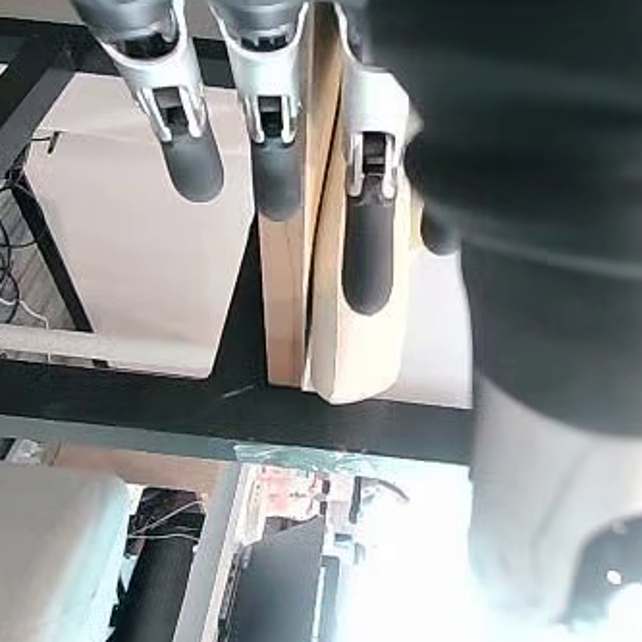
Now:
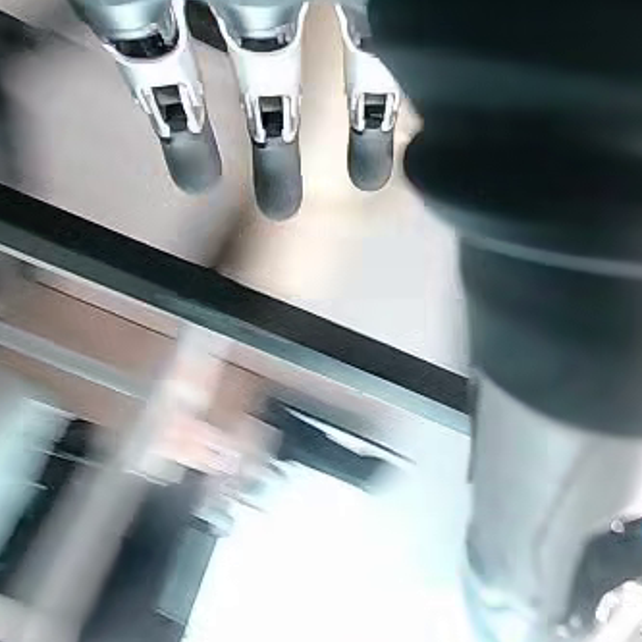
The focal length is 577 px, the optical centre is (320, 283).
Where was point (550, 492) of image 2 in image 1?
on the gripper
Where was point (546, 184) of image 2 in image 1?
on the gripper
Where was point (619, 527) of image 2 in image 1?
on the gripper
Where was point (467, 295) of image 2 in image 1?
on the gripper
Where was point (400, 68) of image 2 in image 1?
on the gripper
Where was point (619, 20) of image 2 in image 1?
on the gripper
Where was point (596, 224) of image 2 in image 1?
on the gripper
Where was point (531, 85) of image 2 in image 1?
on the gripper
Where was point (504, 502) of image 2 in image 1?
on the gripper
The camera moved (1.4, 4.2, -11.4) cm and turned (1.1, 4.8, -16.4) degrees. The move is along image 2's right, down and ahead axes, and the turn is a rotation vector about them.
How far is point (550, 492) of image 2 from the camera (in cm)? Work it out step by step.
Same point in image 1: it moves with the camera, so can't triangulate
Estimated depth ≈ 6.4 cm
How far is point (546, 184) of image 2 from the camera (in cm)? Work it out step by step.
Same point in image 1: it moves with the camera, so can't triangulate
Estimated depth ≈ 5.0 cm
